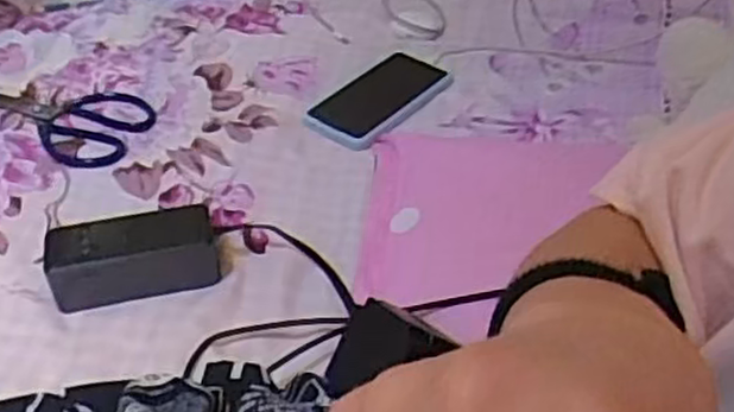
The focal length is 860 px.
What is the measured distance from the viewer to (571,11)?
103.0cm

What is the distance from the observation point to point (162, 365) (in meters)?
0.62

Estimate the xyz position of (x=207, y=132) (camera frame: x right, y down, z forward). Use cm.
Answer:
(-15.7, -7.2, 84.9)

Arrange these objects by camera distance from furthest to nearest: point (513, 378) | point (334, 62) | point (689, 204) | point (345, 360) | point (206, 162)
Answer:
1. point (334, 62)
2. point (206, 162)
3. point (345, 360)
4. point (689, 204)
5. point (513, 378)

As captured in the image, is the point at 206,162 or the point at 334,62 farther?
the point at 334,62

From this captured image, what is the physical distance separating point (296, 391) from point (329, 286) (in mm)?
105

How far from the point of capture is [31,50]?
0.95m

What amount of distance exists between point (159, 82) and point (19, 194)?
204 mm

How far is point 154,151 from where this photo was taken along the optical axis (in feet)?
2.69

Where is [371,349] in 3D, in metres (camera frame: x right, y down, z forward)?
(0.003, 0.095, 0.569)

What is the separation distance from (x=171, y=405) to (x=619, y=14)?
734mm

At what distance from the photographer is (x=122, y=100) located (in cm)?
88.7

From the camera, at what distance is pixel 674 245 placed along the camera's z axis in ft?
1.23

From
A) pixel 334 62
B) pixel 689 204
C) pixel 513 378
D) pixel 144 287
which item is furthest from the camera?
pixel 334 62

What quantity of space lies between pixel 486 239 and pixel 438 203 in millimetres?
74

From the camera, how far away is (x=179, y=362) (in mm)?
628

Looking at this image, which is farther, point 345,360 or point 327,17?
point 327,17

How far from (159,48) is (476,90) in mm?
350

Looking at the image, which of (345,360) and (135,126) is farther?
(135,126)

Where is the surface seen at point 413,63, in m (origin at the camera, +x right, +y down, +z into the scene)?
(0.052, -0.157, 0.952)

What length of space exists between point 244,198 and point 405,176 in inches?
5.75

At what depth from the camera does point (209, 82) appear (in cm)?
90.8

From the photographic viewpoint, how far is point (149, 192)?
2.549 feet
